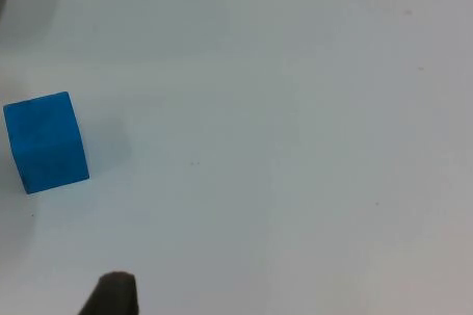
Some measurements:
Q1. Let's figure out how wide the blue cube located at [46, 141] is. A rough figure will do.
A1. about 48 millimeters

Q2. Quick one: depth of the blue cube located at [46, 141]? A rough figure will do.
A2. about 442 millimeters

